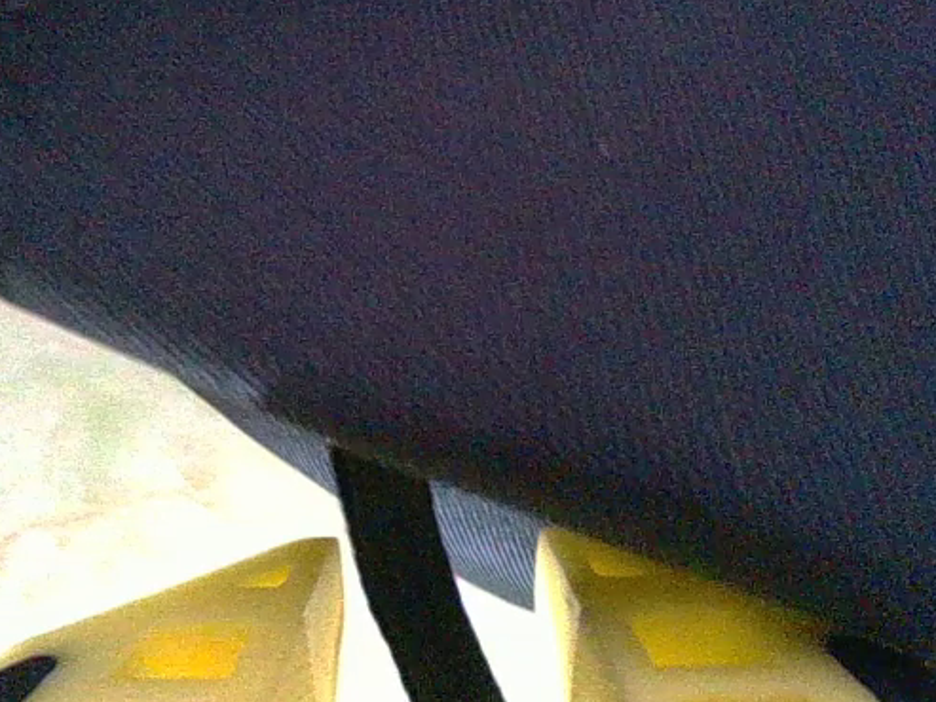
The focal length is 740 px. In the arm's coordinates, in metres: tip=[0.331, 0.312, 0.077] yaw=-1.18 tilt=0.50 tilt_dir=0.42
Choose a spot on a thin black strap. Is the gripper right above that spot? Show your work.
Thin black strap: pixel (454, 695)
Where the gripper would land: (438, 567)
Gap right in the picture ~ 0.002 m
Gap up in the picture ~ -0.009 m
Picture right, in the arm's axes = (cos(yaw), sin(yaw)) = (cos(-1.18), sin(-1.18)) = (0.381, -0.925)
Picture up, in the arm's axes = (-sin(yaw), cos(yaw)) = (0.925, 0.381)
Move = gap right * picture right + gap up * picture up = 0.002 * (0.381, -0.925) + (-0.009) * (0.925, 0.381) = (-0.008, -0.005) m
New position = tip + move = (0.331, 0.312) + (-0.008, -0.005) = (0.323, 0.307) m
Length of the move = sqrt((-0.008)**2 + (-0.005)**2) = 0.009 m
Lined up (within 0.02 m)? 0.009 < 0.02, so yes
